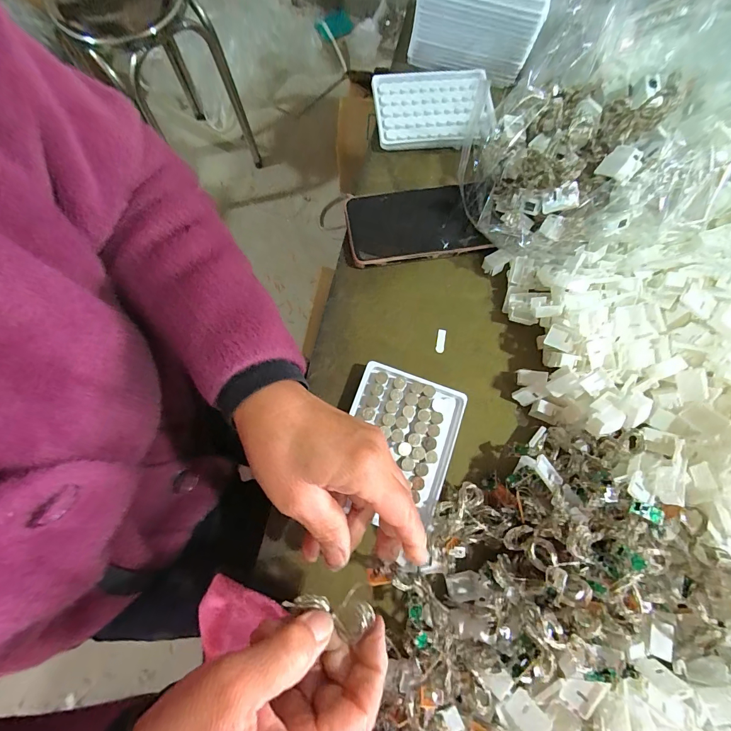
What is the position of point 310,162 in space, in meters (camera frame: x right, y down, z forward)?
(-0.189, -0.692, 1.235)

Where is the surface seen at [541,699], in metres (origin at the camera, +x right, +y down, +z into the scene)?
(0.128, 0.243, 0.260)

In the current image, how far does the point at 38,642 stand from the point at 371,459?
339 millimetres

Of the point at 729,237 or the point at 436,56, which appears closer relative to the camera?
the point at 729,237

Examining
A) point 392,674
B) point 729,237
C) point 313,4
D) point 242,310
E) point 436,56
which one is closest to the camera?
point 242,310

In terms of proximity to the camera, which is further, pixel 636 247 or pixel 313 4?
pixel 313 4

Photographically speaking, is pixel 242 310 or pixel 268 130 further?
pixel 268 130

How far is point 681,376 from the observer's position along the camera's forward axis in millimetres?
307

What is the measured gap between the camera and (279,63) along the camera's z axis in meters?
1.257

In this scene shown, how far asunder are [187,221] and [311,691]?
1.024 ft

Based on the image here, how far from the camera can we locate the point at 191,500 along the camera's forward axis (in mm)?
362

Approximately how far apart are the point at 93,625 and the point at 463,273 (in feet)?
1.538

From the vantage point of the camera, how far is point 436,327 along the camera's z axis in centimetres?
35.7

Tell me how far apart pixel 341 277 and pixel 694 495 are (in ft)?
1.143

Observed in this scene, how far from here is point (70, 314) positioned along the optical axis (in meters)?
0.193

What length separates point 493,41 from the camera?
1.290 ft

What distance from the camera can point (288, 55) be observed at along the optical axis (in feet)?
4.131

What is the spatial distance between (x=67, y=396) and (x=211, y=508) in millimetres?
217

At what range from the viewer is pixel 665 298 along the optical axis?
0.319 meters

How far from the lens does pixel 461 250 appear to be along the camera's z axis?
36.9 cm

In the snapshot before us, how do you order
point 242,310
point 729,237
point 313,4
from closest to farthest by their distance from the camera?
point 242,310 → point 729,237 → point 313,4

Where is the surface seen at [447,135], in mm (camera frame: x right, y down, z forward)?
(92, -258, 409)

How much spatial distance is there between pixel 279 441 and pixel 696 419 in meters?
0.332
